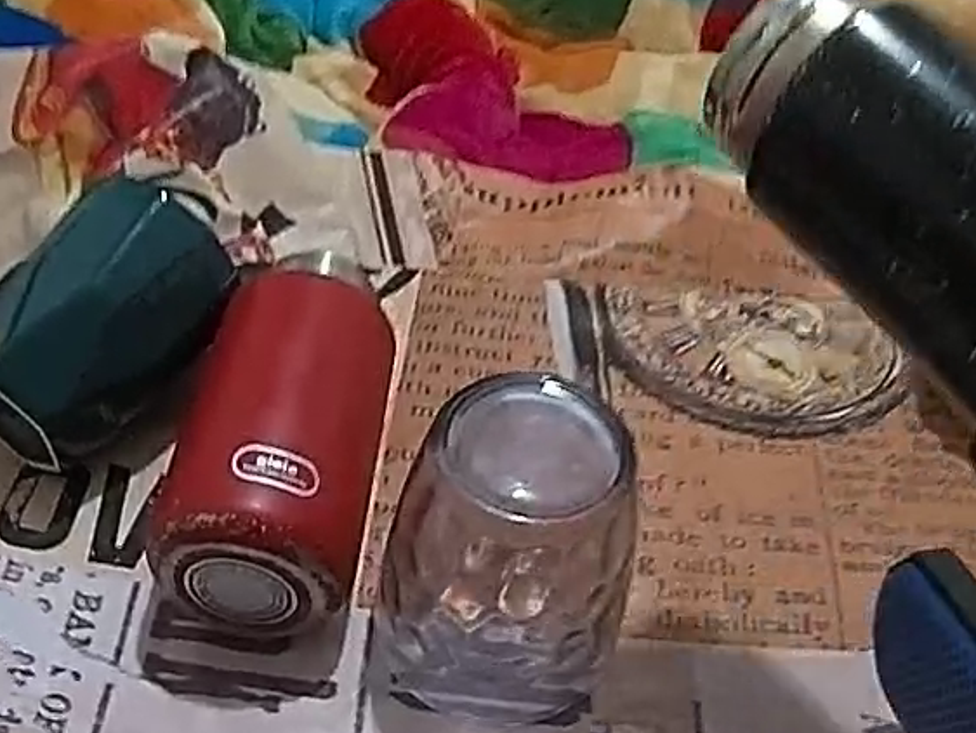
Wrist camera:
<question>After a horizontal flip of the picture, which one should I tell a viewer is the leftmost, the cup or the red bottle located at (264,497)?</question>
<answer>The cup.</answer>
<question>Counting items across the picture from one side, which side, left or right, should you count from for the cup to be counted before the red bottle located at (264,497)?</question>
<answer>Right.</answer>
